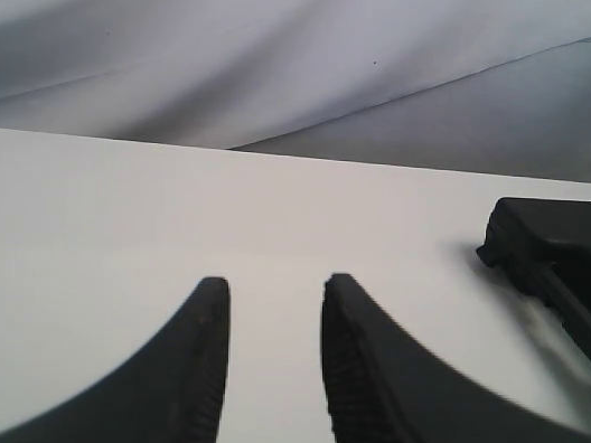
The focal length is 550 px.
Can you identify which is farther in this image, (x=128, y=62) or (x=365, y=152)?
(x=365, y=152)

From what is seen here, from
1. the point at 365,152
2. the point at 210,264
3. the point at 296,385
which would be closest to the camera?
the point at 296,385

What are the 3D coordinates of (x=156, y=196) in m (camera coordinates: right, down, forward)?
(-0.149, -0.027, 0.583)

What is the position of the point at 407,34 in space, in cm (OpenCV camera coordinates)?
(18.7, -31.3, 91.4)

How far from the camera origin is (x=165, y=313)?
0.428 metres

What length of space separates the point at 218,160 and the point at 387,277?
28.3cm

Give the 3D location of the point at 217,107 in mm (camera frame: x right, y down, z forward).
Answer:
(-137, -201, 958)

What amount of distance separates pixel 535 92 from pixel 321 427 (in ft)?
2.672

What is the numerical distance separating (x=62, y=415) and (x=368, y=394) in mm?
44

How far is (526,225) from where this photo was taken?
1.581 feet

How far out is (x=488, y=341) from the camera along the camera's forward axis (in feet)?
1.457

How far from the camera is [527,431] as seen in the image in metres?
0.064

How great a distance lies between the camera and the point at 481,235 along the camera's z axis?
0.589m

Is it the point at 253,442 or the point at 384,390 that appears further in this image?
the point at 253,442

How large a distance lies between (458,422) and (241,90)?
0.921 meters

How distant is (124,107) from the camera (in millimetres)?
946

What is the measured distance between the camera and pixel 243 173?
0.655 meters

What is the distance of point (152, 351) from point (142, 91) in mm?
918

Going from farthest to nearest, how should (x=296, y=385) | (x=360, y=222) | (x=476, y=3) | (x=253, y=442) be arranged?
(x=476, y=3)
(x=360, y=222)
(x=296, y=385)
(x=253, y=442)

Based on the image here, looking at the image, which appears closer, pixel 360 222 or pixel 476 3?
pixel 360 222

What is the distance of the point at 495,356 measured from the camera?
1.415 ft

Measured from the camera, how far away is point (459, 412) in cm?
6.9

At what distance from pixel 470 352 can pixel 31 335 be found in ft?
1.057
